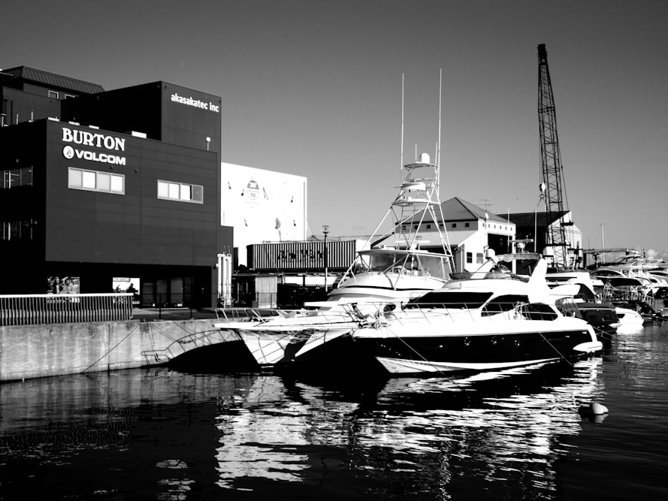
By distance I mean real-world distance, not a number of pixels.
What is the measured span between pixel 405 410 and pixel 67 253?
22608 millimetres

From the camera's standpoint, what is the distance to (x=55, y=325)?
25.2 m

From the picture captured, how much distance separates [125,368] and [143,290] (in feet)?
64.2

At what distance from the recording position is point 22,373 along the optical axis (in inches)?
948

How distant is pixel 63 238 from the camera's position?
34147mm

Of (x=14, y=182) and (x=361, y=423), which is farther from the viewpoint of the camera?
(x=14, y=182)

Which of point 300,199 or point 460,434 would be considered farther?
point 300,199

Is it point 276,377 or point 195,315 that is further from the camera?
point 195,315

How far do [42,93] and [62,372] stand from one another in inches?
1164

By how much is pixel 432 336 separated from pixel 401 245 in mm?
24668

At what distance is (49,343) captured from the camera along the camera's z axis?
81.9 ft

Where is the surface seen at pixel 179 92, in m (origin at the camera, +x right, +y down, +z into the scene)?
(-10.39, -10.64, 44.21)

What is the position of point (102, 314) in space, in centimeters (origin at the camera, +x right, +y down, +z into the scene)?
(-975, 269, 2774)

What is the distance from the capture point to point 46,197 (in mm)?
33548

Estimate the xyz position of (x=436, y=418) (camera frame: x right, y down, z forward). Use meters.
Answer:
(2.77, 4.54, 17.91)

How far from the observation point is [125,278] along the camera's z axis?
49042mm

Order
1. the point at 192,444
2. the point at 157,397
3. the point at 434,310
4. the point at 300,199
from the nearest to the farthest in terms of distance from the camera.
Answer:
the point at 192,444
the point at 157,397
the point at 434,310
the point at 300,199

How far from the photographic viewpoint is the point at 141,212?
37.5 m

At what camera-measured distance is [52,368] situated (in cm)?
2492

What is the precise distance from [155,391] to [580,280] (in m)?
37.0

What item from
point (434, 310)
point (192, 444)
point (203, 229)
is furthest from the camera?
point (203, 229)

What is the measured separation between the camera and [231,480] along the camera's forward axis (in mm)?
12658

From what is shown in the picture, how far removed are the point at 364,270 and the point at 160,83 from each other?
68.9ft
